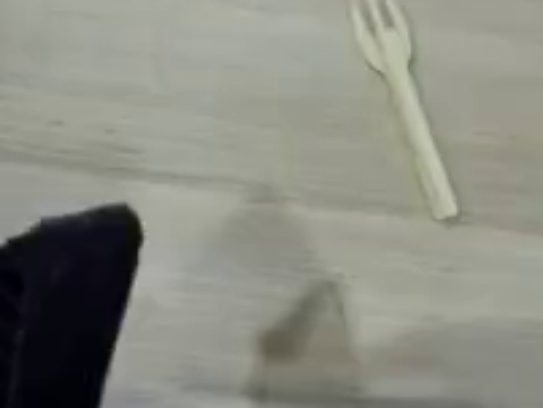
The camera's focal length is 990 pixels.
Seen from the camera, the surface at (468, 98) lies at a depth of 460mm.
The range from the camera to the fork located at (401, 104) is 457mm.
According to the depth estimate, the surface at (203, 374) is 448mm from the camera.
